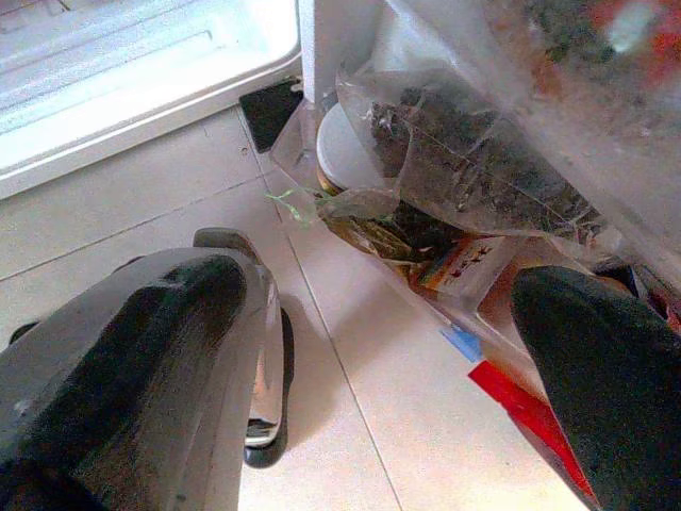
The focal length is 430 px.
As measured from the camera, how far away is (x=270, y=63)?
500 millimetres

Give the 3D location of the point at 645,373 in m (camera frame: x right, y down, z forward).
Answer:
(0.044, 0.018, 0.063)

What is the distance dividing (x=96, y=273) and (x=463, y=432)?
20.78 inches

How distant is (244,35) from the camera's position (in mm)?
493

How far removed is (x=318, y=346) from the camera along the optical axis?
22.82 inches

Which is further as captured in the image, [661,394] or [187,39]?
[187,39]

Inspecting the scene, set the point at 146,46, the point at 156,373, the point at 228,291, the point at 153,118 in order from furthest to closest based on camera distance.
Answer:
1. the point at 153,118
2. the point at 146,46
3. the point at 228,291
4. the point at 156,373

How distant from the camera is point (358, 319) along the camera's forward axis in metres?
0.583

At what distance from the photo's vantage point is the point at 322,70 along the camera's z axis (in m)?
0.299

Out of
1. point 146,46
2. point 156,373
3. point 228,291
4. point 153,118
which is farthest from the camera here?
point 153,118

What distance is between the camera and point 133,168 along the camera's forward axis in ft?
1.806

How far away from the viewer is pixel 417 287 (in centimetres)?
28.7

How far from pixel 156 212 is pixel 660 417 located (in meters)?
0.584

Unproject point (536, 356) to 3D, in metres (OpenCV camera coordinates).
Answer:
(0.044, 0.024, 0.096)

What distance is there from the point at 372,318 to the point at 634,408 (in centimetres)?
52.3

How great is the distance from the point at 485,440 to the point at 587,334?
0.567m

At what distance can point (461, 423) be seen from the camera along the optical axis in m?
0.571

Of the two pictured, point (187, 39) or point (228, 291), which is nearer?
point (228, 291)

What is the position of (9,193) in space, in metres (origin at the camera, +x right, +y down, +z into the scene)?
(-0.410, -0.071, 0.531)

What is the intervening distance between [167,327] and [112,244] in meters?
0.570

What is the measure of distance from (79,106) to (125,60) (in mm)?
103

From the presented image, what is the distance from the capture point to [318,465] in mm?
566

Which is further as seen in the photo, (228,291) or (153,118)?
(153,118)
